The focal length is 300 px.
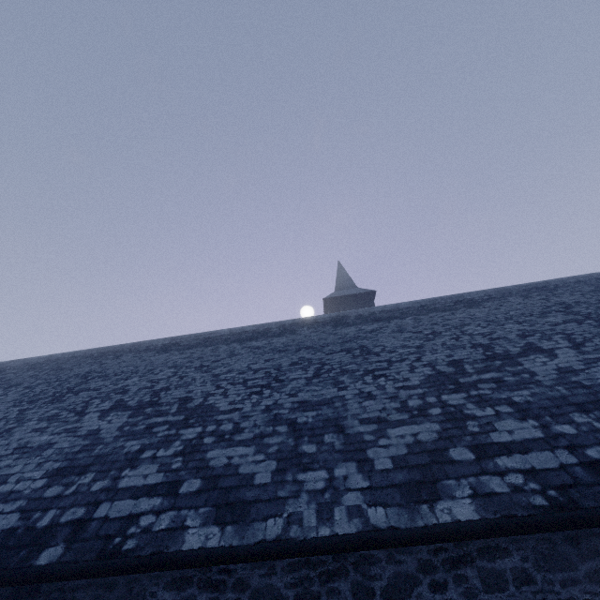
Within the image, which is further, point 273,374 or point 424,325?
point 424,325

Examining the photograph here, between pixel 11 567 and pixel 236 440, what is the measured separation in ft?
11.3

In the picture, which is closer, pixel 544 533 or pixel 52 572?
pixel 544 533

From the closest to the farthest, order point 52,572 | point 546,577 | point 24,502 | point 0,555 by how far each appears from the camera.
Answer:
1. point 546,577
2. point 52,572
3. point 0,555
4. point 24,502

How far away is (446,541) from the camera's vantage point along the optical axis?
12.2 feet

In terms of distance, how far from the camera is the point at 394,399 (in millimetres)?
6477

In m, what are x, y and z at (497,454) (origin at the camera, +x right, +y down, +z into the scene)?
(3.08, 2.40, 4.68)

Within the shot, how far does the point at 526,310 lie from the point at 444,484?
8.08m

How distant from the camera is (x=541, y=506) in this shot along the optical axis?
3809mm

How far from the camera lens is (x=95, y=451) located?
6344mm

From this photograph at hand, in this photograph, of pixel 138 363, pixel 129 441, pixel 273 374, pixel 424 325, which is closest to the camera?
pixel 129 441

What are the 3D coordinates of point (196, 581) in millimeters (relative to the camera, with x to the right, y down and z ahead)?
(-1374, 3736, 3979)

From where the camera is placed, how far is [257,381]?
8.38m

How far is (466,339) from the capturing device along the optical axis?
864cm

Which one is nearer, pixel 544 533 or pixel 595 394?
pixel 544 533

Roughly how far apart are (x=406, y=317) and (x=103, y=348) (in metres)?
12.8

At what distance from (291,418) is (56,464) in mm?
4870

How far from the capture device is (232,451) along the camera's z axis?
5.72m

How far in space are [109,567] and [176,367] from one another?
21.3 ft

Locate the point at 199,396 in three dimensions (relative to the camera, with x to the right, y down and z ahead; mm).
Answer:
(-2695, 2570, 8023)

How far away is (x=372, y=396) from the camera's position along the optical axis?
22.2 feet

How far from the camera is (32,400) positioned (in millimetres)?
9273

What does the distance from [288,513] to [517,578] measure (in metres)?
2.89
